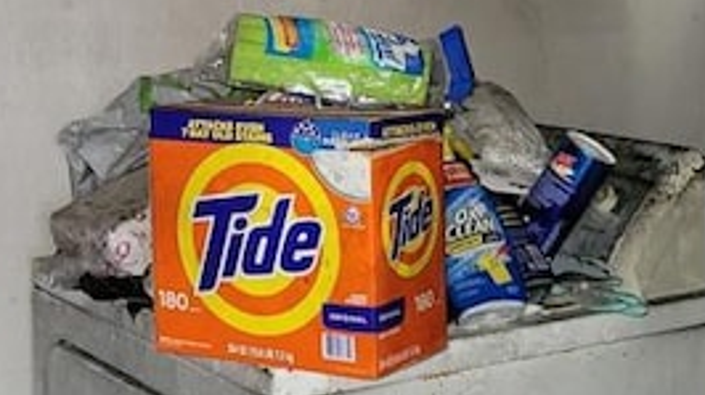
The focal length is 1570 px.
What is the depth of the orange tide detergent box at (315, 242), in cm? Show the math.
Opposite edges: (150, 242), (446, 242)
Real size ≈ 31.9 cm
Size in the image = 446 - 150 = 296 px
Distance from the camera = focal length × real size / size in the image = 1570 × 31.9 / 296 = 169.2 cm
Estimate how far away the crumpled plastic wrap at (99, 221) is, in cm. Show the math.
Opposite edges: (136, 165), (136, 278)
Real size ≈ 15.6 cm
Size in the image = 278 - 165 = 113 px
Distance from the camera = focal length × real size / size in the image = 1570 × 15.6 / 113 = 216.7 cm
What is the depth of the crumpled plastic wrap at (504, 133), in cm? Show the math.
Opposite edges: (465, 98), (534, 184)
Real size ≈ 14.8 cm
Size in the image = √((534 - 465)² + (184 - 98)²) = 110 px
Distance from the camera = focal length × real size / size in the image = 1570 × 14.8 / 110 = 211.2 cm
